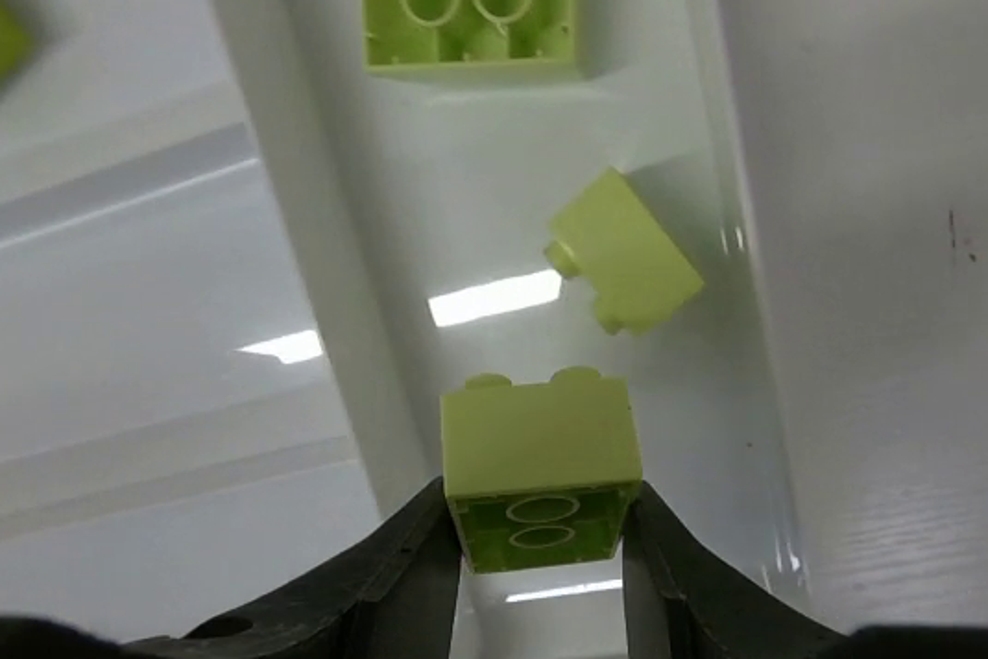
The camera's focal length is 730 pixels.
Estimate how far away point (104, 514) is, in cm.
22.1
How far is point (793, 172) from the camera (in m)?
0.175
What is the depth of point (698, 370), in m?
0.189
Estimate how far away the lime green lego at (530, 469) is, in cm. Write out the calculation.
Real size ≈ 3.3 cm
Endpoints: (446, 477), (639, 460)
Size in the image = √((639 − 446)² + (477 − 460)²) = 194 px
Depth = focal length × real size ÷ size in the image = 730 × 3.3 ÷ 194 = 12.4 cm
